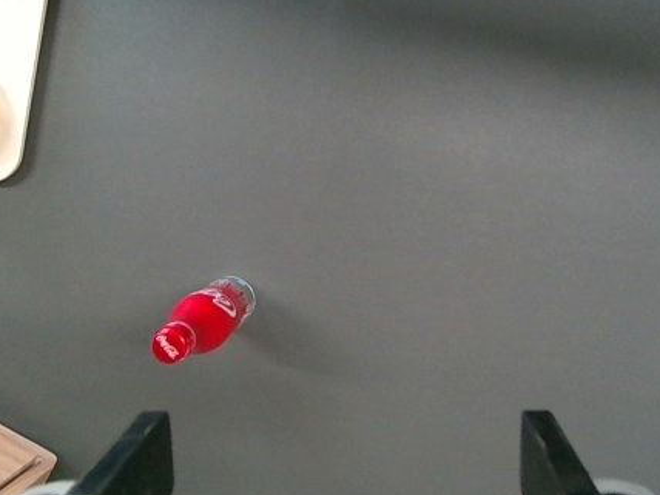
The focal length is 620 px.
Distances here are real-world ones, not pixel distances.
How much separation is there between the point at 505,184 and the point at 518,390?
224 mm

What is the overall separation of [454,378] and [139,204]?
15.10 inches

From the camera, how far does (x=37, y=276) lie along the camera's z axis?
0.690 m

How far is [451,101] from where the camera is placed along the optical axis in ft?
2.030

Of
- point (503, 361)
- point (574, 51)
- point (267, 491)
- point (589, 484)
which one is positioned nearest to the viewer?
point (589, 484)

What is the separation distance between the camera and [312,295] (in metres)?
0.661

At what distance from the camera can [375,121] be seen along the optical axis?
628mm

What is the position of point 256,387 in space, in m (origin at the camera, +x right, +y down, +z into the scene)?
(-0.079, 0.152, 0.683)

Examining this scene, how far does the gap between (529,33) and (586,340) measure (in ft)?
1.077

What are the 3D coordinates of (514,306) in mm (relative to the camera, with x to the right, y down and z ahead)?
(196, 63, 642)

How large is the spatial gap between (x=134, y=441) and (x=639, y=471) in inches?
27.18

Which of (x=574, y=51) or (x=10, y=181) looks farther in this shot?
(x=10, y=181)

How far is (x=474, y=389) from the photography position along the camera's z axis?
0.660m

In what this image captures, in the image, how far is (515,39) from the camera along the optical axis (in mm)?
603

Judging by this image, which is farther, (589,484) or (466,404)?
(466,404)

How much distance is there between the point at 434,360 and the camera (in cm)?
65.8

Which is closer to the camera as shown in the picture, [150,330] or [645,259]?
[645,259]

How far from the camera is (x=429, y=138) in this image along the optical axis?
0.626 m

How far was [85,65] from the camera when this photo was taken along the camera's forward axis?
65.1cm

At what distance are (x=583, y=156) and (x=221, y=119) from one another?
37.9 centimetres

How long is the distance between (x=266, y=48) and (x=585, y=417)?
0.519 meters

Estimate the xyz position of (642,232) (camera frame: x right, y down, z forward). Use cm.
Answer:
(32.6, -1.6, 61.7)

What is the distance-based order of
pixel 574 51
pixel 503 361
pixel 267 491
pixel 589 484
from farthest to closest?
pixel 267 491 > pixel 503 361 > pixel 574 51 > pixel 589 484
